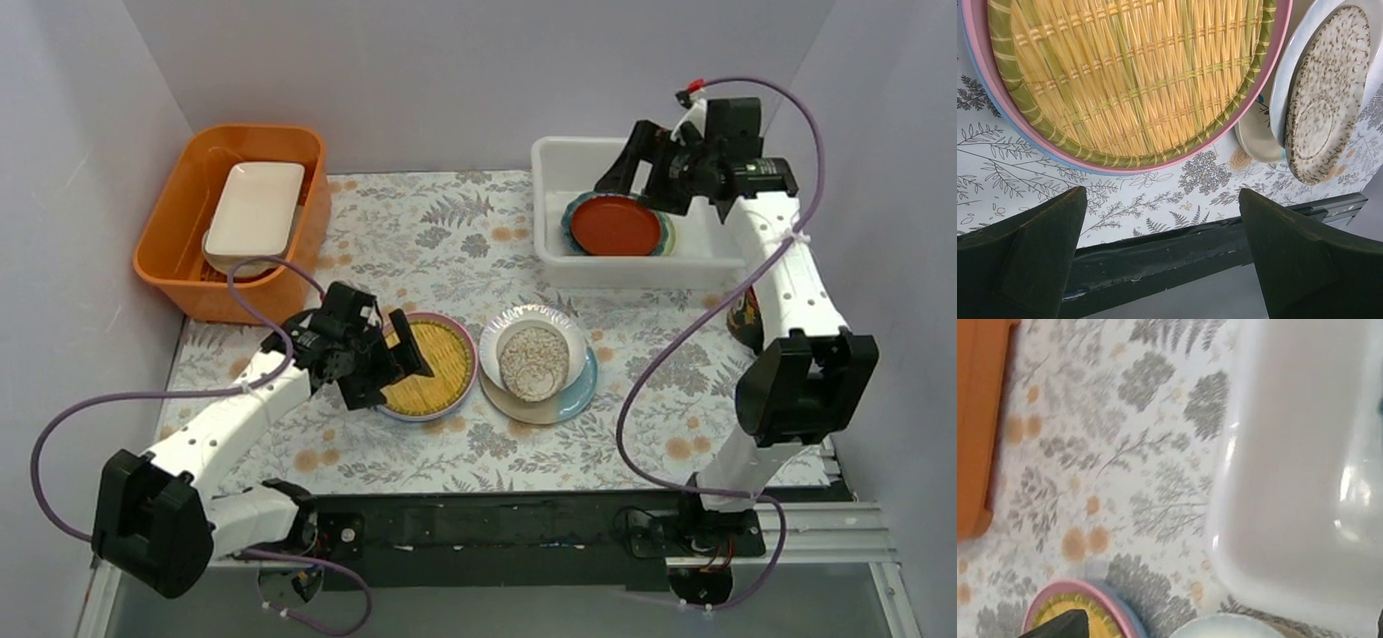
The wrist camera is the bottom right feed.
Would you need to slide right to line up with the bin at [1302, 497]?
yes
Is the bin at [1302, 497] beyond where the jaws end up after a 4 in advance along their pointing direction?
yes
